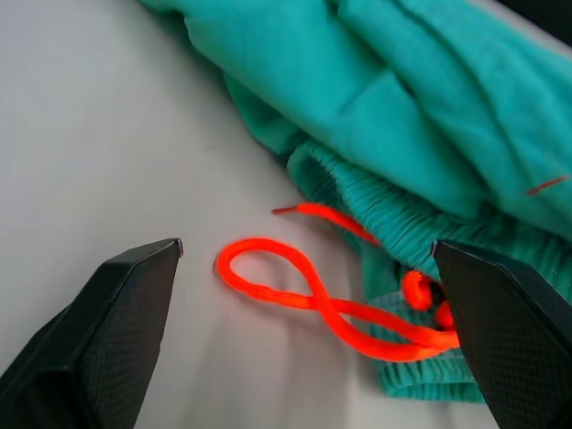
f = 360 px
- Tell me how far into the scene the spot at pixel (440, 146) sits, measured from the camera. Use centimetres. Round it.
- ~11 centimetres
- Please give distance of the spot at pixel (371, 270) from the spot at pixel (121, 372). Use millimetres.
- ~96 millimetres
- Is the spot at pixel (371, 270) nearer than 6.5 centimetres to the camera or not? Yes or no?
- no
